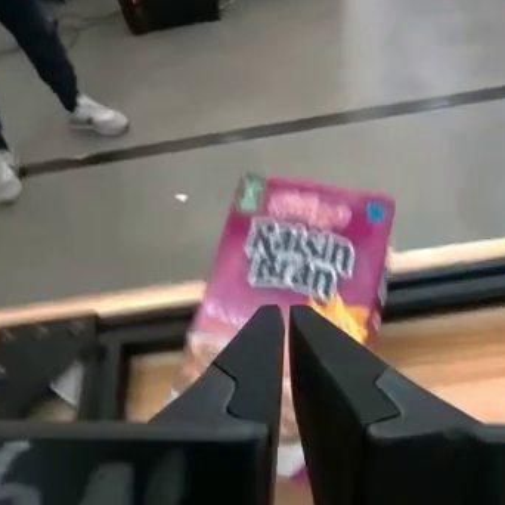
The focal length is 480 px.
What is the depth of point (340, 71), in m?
1.909
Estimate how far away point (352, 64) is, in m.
1.927
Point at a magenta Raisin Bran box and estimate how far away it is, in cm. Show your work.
Location: (306, 234)
Edge pixels: (209, 282), (380, 313)
Size in the image = √((380 − 209)² + (313 − 282)²) = 174 px
Physical size ≈ 7.3 cm
Depth = focal length × physical size ÷ size in the image = 480 × 7.3 ÷ 174 = 20.1 cm
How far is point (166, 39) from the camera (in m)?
2.295
